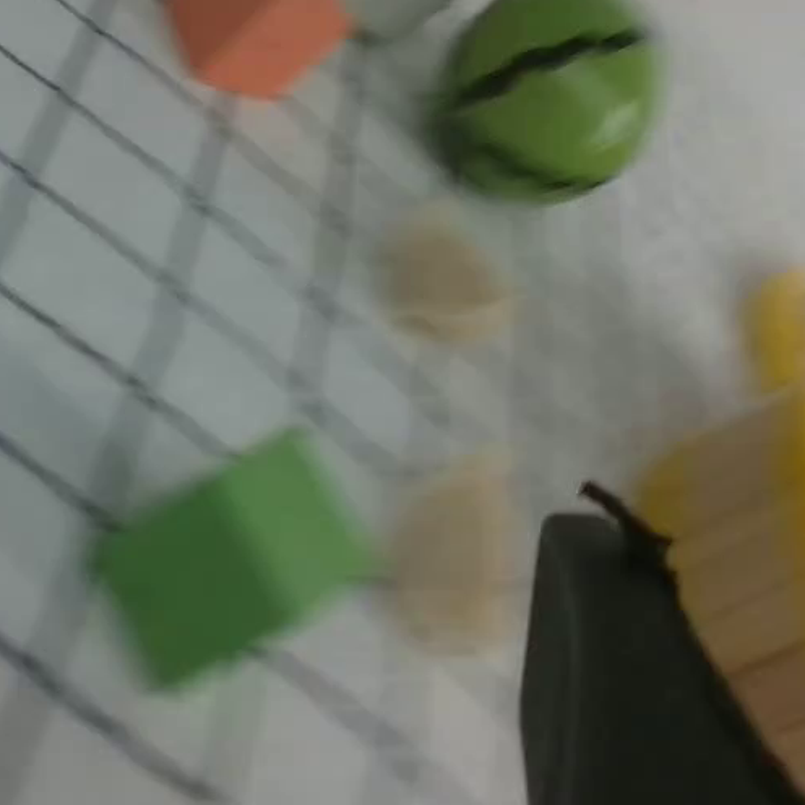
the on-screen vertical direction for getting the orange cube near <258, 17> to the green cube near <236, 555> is down
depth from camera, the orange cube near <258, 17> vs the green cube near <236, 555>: farther
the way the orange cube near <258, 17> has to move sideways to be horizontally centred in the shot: right.
